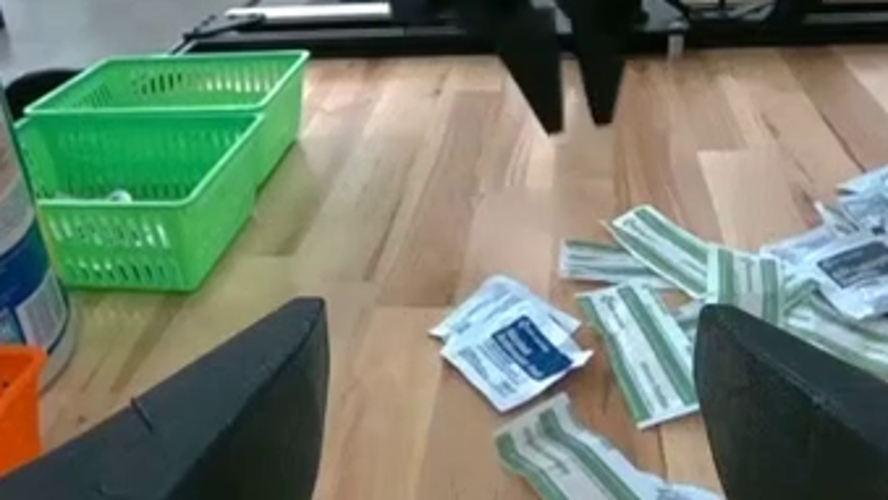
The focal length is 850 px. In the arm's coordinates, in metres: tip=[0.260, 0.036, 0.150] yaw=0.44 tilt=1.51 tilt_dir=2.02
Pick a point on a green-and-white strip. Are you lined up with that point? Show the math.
Green-and-white strip: at (582, 475)
Where the gripper would land, going straight down: below the picture
Gap right in the picture ≈ 0.024 m
Gap up in the picture ≈ 0.147 m
Picture right, in the arm's axes = (cos(yaw), sin(yaw)) = (cos(0.44), sin(0.44)) = (0.905, 0.426)
Picture up, in the arm's axes = (-sin(yaw), cos(yaw)) = (-0.426, 0.905)
Move = gap right × picture right + gap up × picture up = 0.024 × (0.905, 0.426) + 0.147 × (-0.426, 0.905) = (-0.041, 0.143) m
Goal = tip + move = (0.260, 0.036) + (-0.041, 0.143) = (0.219, 0.179) m
Distance to move = √((-0.041)² + 0.143²) = 0.149 m
Lined up (within 0.02 m)? 0.149 ≥ 0.02, so no
